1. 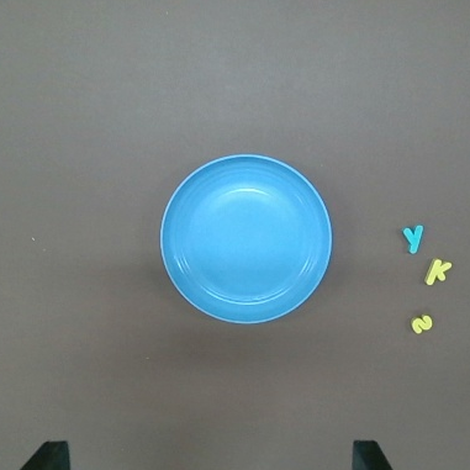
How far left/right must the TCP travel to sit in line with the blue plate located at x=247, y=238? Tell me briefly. I'd say 14mm to the right.
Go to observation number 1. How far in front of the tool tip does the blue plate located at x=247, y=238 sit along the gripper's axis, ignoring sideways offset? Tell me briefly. Estimated 411mm.
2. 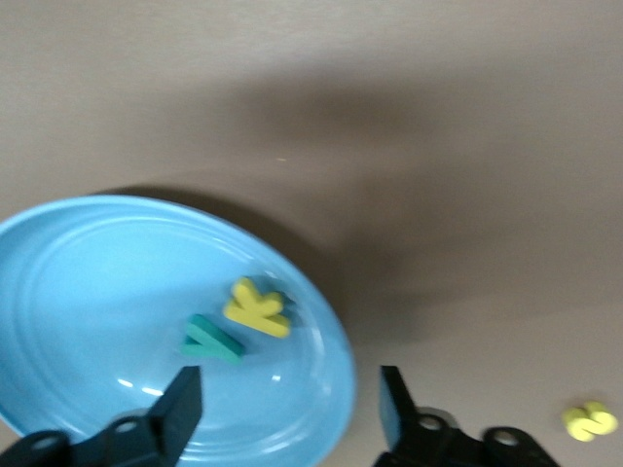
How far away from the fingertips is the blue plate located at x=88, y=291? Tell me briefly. approx 112mm
